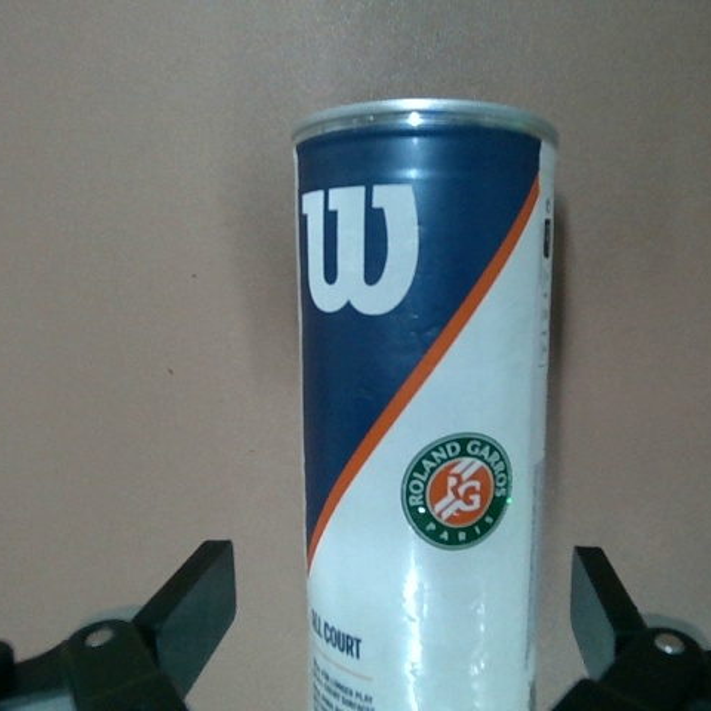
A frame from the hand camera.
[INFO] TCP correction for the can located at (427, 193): right by 1 cm, then up by 10 cm
